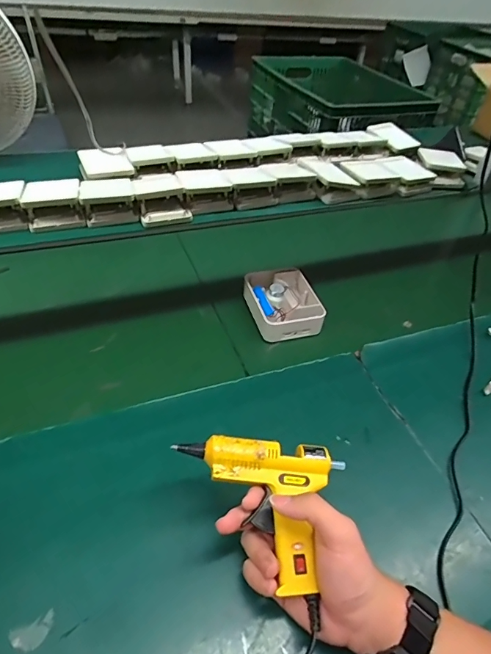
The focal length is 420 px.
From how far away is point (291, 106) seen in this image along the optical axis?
59.93 inches

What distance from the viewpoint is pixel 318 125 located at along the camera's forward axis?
4.588ft

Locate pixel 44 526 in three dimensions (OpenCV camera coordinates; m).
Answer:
(-0.195, 0.194, 0.404)

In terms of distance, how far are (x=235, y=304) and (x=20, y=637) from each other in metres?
0.48

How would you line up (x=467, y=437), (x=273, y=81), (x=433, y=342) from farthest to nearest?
(x=273, y=81)
(x=433, y=342)
(x=467, y=437)

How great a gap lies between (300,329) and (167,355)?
0.20m

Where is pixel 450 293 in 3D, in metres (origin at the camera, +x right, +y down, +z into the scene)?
(0.422, -0.068, 0.852)

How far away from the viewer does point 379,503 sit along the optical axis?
45.1 cm

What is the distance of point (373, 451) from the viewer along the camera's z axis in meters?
0.49

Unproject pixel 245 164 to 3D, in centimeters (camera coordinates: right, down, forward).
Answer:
(0.0, -40.4, 104.6)

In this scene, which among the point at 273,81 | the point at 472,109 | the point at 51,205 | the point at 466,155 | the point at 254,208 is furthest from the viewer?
the point at 472,109

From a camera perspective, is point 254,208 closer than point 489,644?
No

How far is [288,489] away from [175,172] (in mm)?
780

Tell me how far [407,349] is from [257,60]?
1555 millimetres

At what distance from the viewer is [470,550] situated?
41.9cm

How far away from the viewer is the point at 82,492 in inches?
16.95

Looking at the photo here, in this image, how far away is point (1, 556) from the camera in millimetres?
380

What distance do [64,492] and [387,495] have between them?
0.34m

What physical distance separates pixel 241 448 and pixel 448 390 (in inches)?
13.22

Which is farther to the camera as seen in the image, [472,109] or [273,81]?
[472,109]

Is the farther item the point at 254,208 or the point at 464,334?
the point at 254,208

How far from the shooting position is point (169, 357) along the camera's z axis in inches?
23.71

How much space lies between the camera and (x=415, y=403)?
0.54 metres
